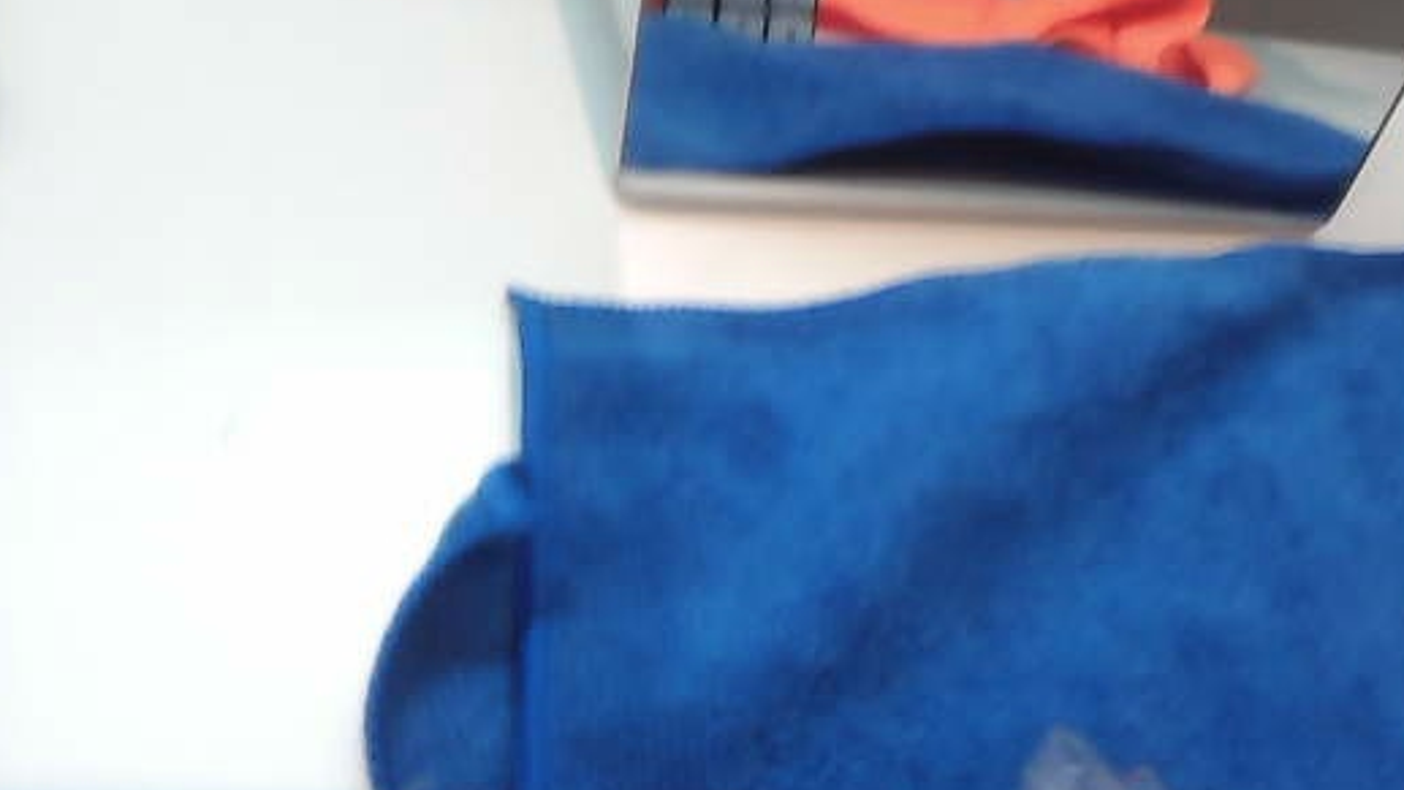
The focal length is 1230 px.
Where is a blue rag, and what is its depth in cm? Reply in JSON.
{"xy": [1057, 118], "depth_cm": 29.3}
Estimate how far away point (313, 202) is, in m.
0.238
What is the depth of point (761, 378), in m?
0.239
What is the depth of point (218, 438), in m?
0.204
